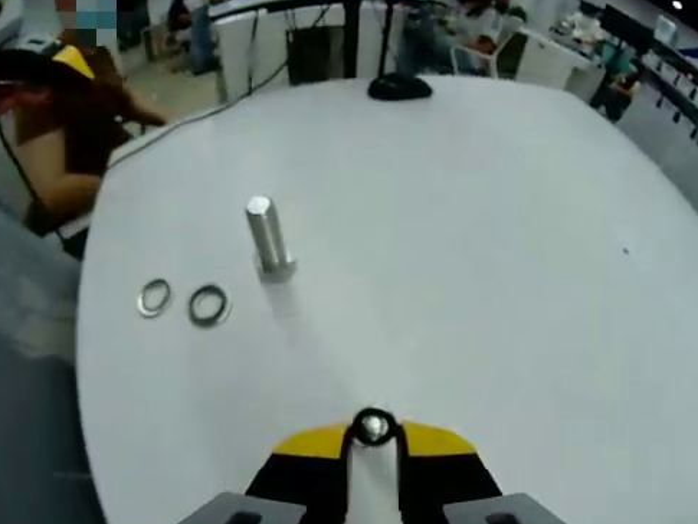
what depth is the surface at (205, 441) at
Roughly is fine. 0.15 metres.
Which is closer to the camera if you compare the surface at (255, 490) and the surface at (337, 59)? The surface at (255, 490).
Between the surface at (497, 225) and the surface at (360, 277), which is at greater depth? The surface at (497, 225).
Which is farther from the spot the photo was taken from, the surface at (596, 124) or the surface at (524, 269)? The surface at (596, 124).
